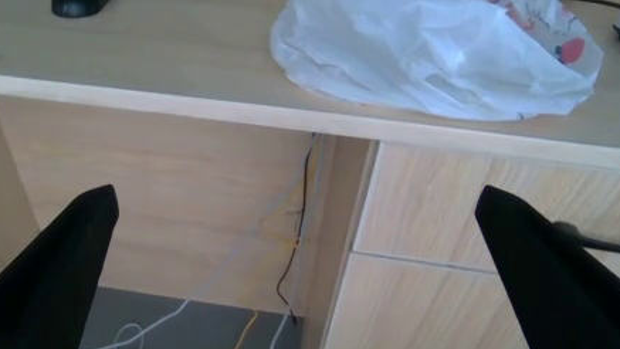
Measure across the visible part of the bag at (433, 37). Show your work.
Real span ~ 28.6 cm
Edge pixels: (271, 37), (590, 37)
Span in the image = 590 - 271 = 319 px
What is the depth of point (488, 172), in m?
0.383
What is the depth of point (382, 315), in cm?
52.8
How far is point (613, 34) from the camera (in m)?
0.529
